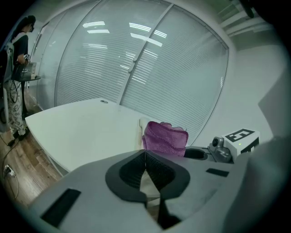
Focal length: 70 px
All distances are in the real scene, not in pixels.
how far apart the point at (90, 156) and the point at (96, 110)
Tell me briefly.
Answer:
Somewhere around 11.7 inches.
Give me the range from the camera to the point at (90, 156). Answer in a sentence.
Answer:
That's 5.2 inches.
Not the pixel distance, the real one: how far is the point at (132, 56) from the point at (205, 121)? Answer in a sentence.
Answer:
The distance is about 44.3 inches.
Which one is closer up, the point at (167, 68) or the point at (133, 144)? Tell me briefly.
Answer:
Going with the point at (133, 144).
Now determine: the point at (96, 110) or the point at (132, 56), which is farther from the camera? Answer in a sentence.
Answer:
My answer is the point at (132, 56).
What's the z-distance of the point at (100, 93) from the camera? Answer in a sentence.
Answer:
I'd estimate 23.1 inches.
